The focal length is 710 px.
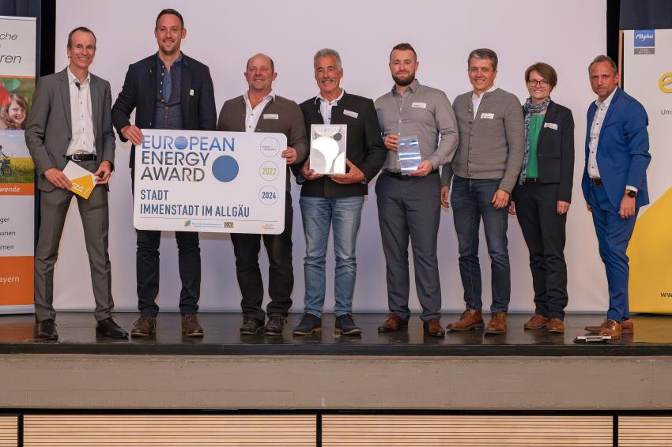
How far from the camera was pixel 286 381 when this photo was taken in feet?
12.1

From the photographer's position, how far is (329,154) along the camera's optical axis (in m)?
4.04

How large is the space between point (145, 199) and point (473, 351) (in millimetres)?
2004

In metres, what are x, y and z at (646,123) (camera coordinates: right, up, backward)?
(1.82, 0.59, -4.19)

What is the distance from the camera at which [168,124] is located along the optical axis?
4.12 metres

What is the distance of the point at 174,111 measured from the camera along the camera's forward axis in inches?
162

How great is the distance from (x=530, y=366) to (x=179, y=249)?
205 centimetres

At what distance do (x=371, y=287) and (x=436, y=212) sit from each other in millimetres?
1507

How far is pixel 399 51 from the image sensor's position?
4.10 metres

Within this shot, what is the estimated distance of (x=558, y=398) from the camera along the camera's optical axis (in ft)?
12.1

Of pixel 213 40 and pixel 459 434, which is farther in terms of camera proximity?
pixel 213 40

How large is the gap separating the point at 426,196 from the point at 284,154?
863 mm

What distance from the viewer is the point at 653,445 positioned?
3729mm

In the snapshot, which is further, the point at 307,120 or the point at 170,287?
the point at 170,287

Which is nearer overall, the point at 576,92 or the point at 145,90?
the point at 145,90

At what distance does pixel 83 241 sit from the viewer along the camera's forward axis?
18.4 feet

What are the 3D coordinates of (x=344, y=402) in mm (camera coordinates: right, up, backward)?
(43, -928, -3699)

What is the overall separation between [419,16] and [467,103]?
1.54m

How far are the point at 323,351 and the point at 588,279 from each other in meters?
2.78

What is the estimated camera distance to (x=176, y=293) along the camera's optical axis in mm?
5578

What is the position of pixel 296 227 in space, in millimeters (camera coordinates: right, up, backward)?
(-307, -34, -5598)
